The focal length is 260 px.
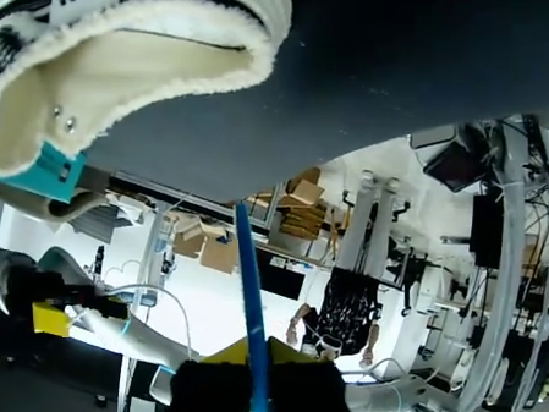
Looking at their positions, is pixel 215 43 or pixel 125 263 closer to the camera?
pixel 215 43

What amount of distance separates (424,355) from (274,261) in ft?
10.769

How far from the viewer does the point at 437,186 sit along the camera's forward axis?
1.702 metres

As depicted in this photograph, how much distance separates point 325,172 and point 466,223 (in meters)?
1.515

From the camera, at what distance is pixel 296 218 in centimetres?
293.3

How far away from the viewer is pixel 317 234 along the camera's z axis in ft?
9.818

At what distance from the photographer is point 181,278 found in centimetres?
293.4

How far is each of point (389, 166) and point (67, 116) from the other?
6.242 ft

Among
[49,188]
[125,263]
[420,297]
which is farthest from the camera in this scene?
[420,297]

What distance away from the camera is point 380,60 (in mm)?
131

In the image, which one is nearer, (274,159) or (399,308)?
(274,159)

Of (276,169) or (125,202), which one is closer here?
(276,169)

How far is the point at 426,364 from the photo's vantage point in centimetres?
333.6

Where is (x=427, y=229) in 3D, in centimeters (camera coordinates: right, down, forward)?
(173.1, 20.7, 252.6)

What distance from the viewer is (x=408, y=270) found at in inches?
128.27

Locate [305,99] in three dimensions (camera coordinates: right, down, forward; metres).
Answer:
(0.026, -0.088, 0.198)

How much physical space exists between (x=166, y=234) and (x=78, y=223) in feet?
6.243

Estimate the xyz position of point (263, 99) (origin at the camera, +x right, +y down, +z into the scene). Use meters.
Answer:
(-0.008, -0.094, 0.212)

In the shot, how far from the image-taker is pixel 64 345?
2115 mm

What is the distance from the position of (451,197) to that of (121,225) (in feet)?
11.570

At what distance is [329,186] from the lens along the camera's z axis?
243.7 centimetres

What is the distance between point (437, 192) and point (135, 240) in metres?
3.299

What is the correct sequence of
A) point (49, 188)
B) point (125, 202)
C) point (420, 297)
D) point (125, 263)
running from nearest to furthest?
point (49, 188), point (125, 202), point (125, 263), point (420, 297)
